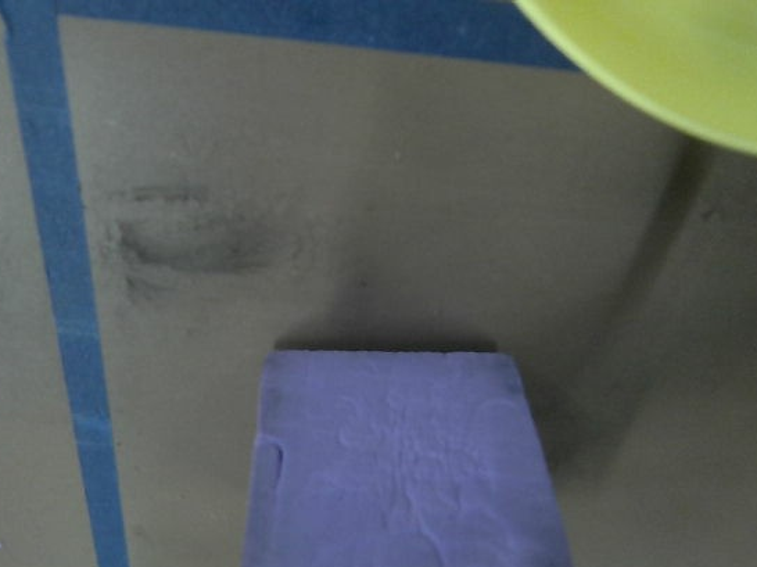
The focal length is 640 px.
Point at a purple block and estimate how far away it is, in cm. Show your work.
Position in the image: (406, 544)
Edge pixels: (251, 508), (556, 508)
Apparent size = 556 − 251 = 305 px
Actual size ≈ 5.4 cm
Depth = focal length × actual size / apparent size = 640 × 5.4 / 305 = 11.3 cm
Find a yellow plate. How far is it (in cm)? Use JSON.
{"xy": [692, 61], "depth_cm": 10.7}
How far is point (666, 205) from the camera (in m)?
0.135
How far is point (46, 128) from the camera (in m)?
0.125
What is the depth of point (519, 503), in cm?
11.4
